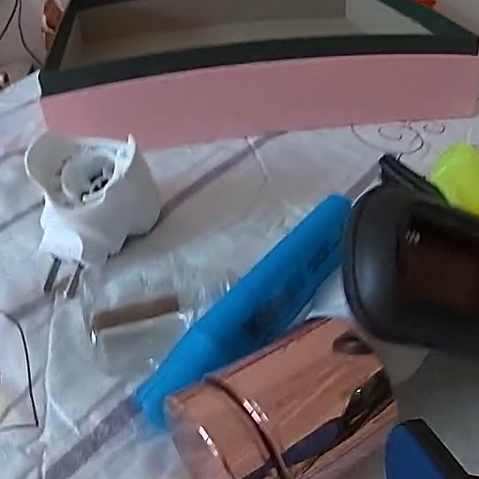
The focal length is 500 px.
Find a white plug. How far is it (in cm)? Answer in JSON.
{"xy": [97, 202], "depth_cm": 20.3}
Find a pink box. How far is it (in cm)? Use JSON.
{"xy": [258, 101], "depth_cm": 27.8}
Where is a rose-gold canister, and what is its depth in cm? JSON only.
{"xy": [278, 423], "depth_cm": 11.7}
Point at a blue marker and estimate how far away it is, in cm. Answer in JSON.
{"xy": [247, 306], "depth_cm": 16.1}
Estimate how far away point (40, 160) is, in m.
0.219
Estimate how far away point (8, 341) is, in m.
0.196
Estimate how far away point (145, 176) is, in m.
0.219
